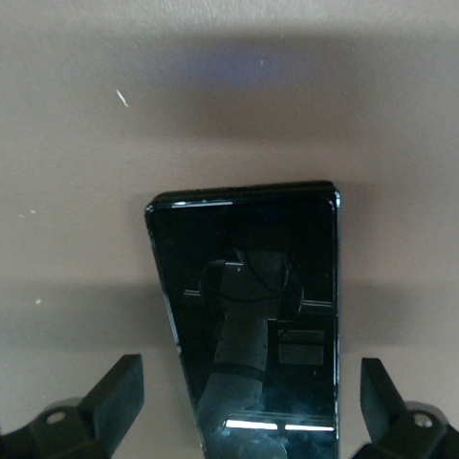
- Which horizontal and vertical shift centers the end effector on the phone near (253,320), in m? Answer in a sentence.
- 0.000 m left and 0.023 m up should do it.
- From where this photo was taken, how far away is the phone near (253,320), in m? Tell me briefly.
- Somewhere near 0.155 m.
